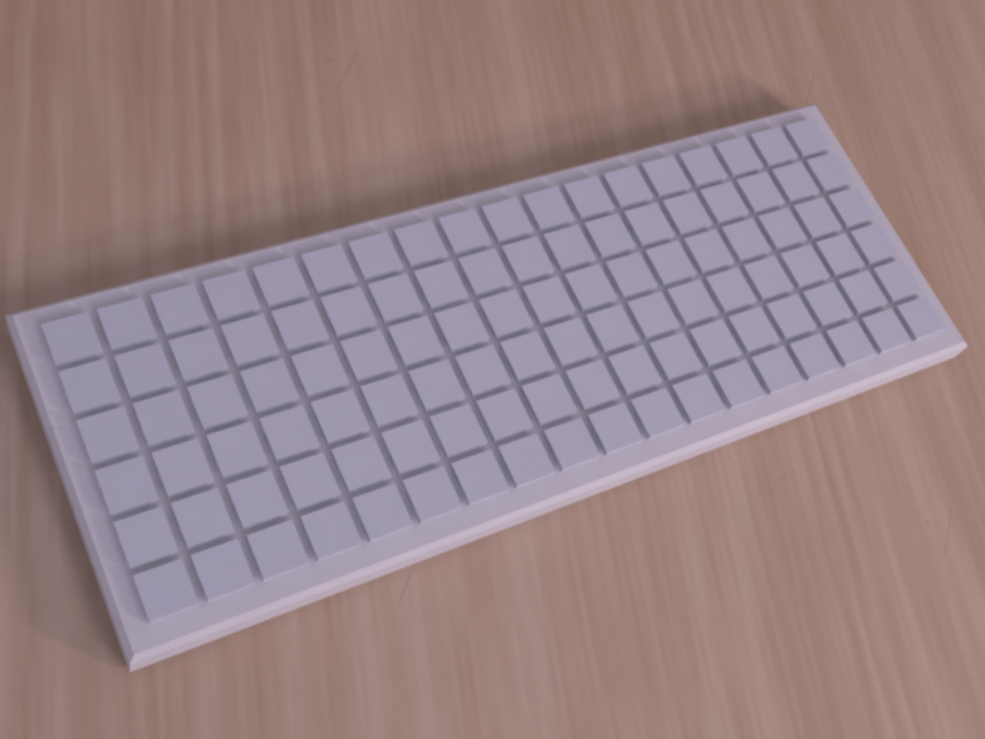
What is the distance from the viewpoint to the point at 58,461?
424 mm

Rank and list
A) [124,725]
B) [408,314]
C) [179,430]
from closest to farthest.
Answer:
1. [124,725]
2. [179,430]
3. [408,314]

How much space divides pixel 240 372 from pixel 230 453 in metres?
0.031

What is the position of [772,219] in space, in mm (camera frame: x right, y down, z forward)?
(118, -63, 539)

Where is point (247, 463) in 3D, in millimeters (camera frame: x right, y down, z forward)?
(-83, 32, 435)

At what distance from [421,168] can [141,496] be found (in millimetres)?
185

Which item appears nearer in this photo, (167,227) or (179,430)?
(179,430)

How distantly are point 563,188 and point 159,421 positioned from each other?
190mm

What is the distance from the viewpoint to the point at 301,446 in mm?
442

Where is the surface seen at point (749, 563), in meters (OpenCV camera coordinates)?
(0.097, 0.073, 0.484)

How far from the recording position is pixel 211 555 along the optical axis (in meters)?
0.418

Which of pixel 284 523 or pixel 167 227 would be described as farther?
pixel 167 227

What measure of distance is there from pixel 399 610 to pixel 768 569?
0.468 feet

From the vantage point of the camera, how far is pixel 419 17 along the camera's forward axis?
22.18 inches

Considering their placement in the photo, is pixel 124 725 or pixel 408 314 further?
pixel 408 314

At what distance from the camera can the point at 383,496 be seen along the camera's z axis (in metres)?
0.441

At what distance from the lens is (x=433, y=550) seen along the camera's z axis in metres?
0.445

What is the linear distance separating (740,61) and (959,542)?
0.241 meters

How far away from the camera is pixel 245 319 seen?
1.504ft

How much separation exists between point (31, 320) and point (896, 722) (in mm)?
340

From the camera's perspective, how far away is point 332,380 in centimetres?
45.6

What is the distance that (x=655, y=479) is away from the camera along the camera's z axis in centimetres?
49.0

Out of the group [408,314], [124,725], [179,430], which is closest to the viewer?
[124,725]
